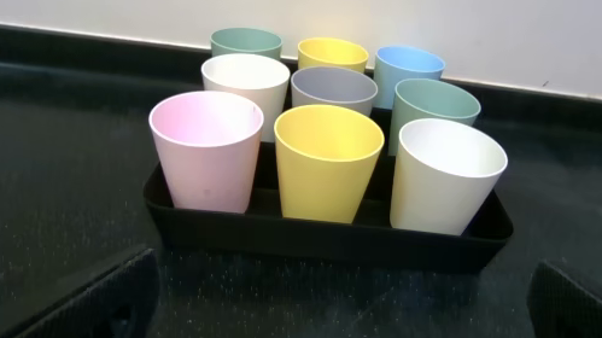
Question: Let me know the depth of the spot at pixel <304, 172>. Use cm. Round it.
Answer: 25

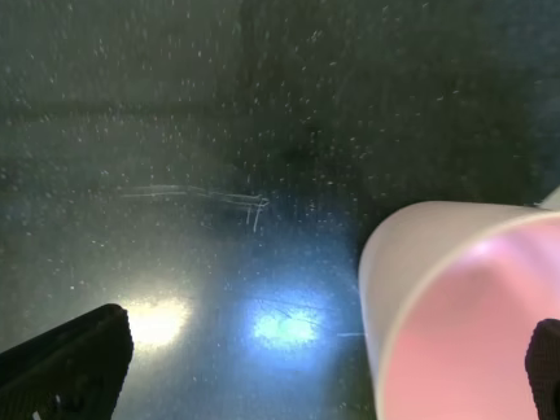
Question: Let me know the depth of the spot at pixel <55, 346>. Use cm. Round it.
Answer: 8

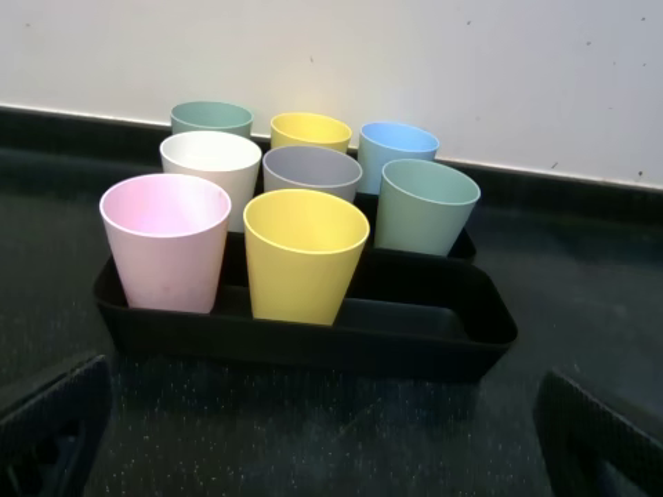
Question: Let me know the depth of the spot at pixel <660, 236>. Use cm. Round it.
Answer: 54

